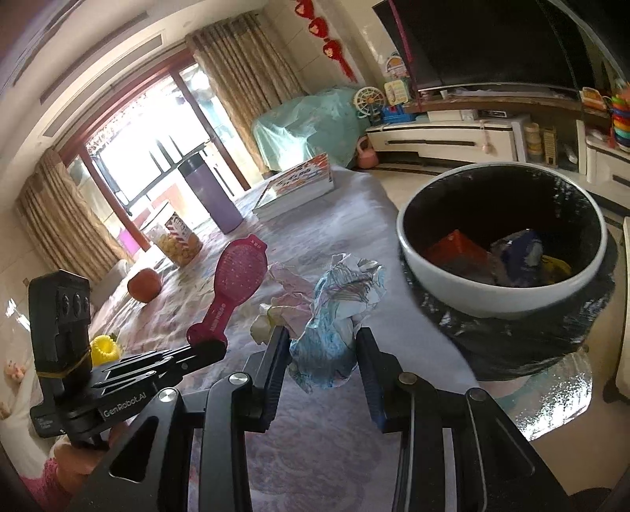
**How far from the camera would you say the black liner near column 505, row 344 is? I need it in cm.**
10.9 centimetres.

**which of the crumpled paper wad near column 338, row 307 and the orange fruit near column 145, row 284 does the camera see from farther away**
The orange fruit.

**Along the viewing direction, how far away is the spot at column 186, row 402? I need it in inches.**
2.6 inches.

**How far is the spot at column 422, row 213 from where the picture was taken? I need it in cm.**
22.2 centimetres.

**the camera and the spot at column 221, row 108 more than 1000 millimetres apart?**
Yep.

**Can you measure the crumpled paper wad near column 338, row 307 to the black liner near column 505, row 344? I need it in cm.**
10.6 centimetres.

